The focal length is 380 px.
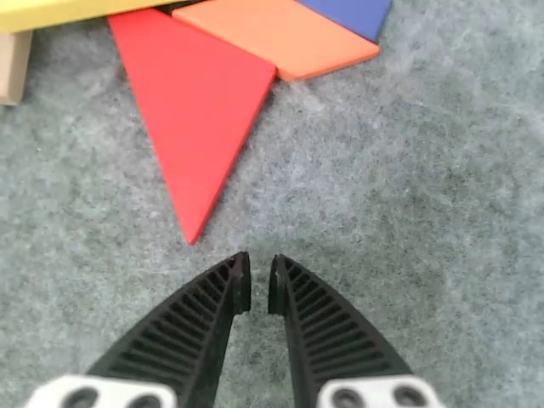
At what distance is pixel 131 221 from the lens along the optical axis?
134mm

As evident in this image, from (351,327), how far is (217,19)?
111mm

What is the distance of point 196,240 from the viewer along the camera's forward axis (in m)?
0.136

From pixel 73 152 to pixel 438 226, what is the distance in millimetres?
135

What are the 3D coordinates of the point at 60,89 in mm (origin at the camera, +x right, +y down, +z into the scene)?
(-77, -40, 135)

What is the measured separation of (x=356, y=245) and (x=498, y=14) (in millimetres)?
113

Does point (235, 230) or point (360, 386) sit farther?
point (235, 230)

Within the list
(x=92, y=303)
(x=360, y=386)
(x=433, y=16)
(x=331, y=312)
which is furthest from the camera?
(x=433, y=16)

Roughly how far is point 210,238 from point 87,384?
0.226ft

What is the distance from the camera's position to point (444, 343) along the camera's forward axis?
5.60 inches

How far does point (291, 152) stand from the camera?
0.143m

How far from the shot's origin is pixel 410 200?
0.480 ft

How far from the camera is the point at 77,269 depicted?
130mm

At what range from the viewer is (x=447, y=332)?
0.143m

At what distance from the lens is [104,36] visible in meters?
0.139

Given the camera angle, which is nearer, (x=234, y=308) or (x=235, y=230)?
(x=234, y=308)

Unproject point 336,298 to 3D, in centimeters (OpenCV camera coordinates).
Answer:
(1.5, 2.6, 10.5)

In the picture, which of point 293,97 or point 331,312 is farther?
point 293,97

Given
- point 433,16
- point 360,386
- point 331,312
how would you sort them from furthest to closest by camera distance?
1. point 433,16
2. point 331,312
3. point 360,386

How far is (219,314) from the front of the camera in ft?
0.327

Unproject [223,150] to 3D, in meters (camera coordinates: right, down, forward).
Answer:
(-0.019, -0.019, 0.132)

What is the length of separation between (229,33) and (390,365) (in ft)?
0.382

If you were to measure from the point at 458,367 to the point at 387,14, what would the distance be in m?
0.136
